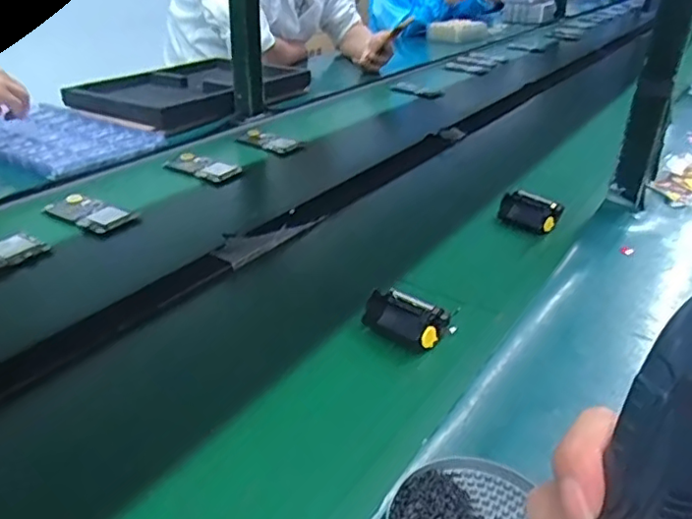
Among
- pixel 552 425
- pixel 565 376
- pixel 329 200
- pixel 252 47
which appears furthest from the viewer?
pixel 252 47

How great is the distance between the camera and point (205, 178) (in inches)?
34.67

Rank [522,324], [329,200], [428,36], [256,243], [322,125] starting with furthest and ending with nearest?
[428,36] → [322,125] → [329,200] → [256,243] → [522,324]

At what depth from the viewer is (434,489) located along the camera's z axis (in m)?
0.385

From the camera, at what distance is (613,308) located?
2.038ft

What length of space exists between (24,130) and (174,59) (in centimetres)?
75.0

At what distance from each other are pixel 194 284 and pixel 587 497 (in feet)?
1.726

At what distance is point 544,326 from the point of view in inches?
22.50

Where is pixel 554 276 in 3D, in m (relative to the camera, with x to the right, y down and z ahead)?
(0.243, 0.020, 0.683)

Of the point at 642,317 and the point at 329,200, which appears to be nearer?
the point at 642,317

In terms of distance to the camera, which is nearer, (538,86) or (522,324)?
(522,324)

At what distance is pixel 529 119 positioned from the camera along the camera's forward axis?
5.219 ft

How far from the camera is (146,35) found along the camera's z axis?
1.877 metres

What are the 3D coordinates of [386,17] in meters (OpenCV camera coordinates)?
(0.156, -0.929, 2.249)

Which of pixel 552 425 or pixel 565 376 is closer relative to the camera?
pixel 552 425

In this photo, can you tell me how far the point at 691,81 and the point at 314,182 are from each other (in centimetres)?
98.5

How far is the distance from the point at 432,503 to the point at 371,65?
1.352 metres

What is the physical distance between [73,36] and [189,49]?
50.6 cm

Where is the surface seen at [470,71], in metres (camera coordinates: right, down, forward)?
(0.351, -0.531, 1.654)

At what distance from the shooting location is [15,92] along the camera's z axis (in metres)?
0.942

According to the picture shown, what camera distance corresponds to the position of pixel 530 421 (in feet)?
1.551

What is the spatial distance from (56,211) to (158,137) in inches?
11.39

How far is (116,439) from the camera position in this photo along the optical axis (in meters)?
0.471
